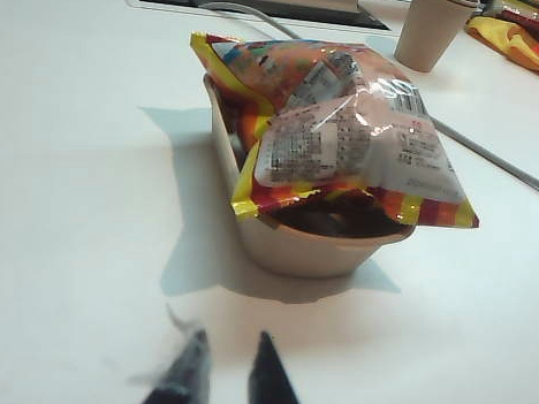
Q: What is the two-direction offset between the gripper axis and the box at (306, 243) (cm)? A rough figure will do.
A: It's 2 centimeters right and 10 centimeters down in the gripper's frame.
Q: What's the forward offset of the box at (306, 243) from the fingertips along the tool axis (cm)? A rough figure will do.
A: Looks like 15 centimeters.
